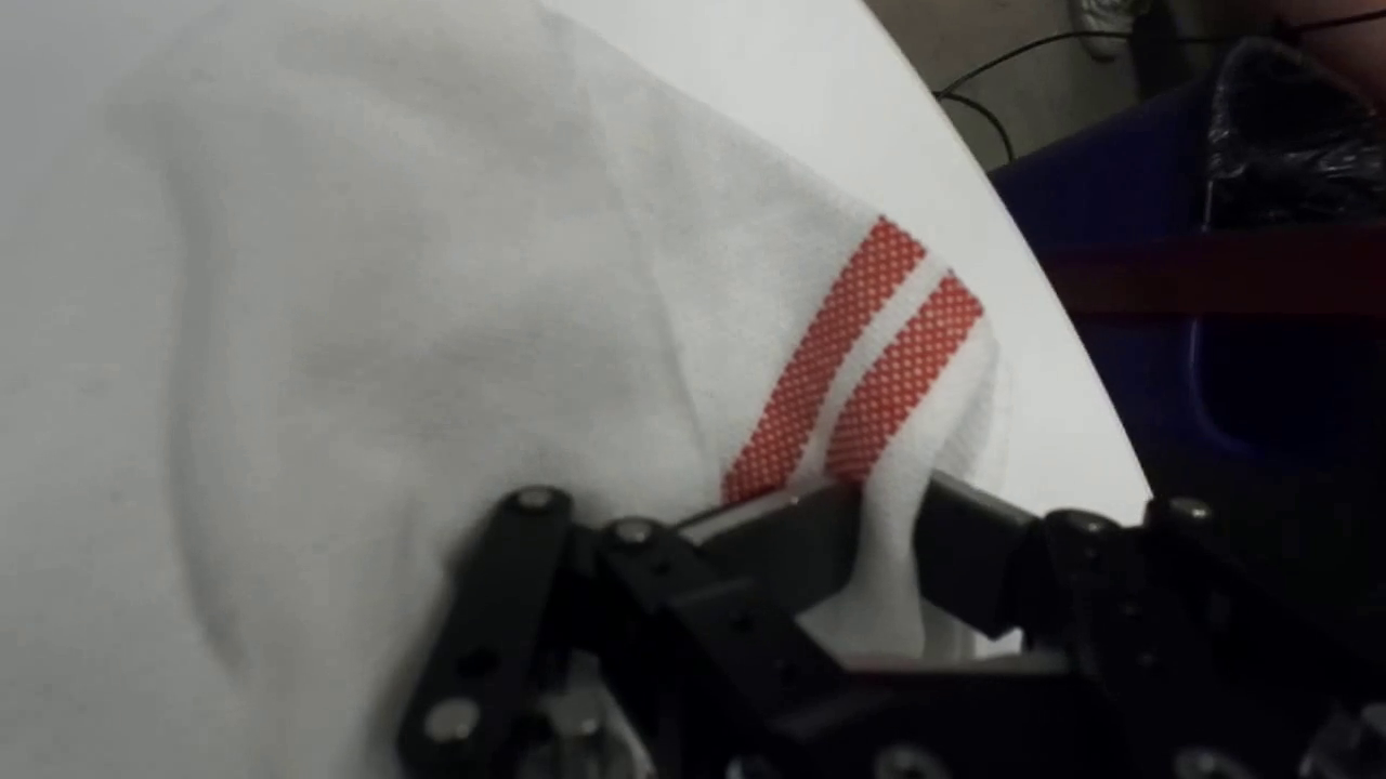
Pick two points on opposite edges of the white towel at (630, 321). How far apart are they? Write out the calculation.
True span ≈ 12.9 cm
Edges: (169, 419), (937, 257)
Apparent span = √((937 - 169)² + (419 - 257)²) = 785 px
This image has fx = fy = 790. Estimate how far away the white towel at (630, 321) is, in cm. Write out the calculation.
Distance = focal length · true span / apparent span = 790 · 12.9 / 785 = 13.0 cm
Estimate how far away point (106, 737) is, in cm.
11.8
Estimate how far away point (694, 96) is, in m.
0.156
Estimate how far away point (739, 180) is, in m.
0.144
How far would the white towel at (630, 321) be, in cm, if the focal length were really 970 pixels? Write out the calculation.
Distance = focal length · true span / apparent span = 970 · 12.9 / 785 = 15.9 cm
